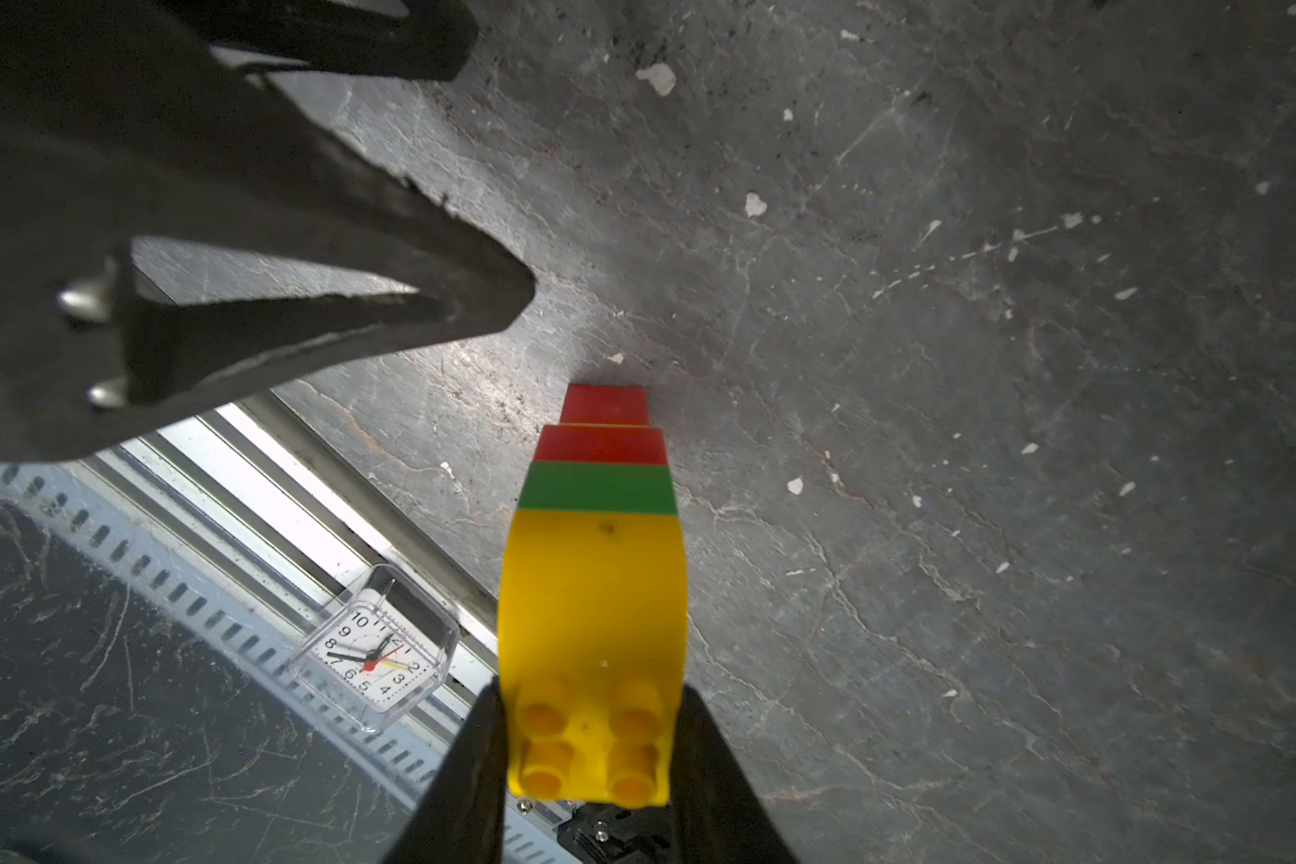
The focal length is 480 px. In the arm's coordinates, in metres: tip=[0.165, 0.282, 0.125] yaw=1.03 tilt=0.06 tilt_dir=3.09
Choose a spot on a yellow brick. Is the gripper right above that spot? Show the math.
Yellow brick: pixel (595, 597)
Where the gripper would land: (597, 710)
Gap right in the image: about 0.000 m
Gap up in the image: about 0.022 m
Image right, in the arm's axes = (cos(yaw), sin(yaw)) = (cos(1.03), sin(1.03)) = (0.515, 0.857)
Image up, in the arm's axes = (-sin(yaw), cos(yaw)) = (-0.857, 0.515)
Move = gap right * image right + gap up * image up = 0.000 * (0.515, 0.857) + 0.022 * (-0.857, 0.515) = (-0.019, 0.011) m
Target = tip + move = (0.165, 0.282) + (-0.019, 0.011) = (0.146, 0.293) m
Distance to move = sqrt((-0.019)^2 + 0.011^2) = 0.022 m
Lined up (within 0.02 m)? 0.022 >= 0.02, so no
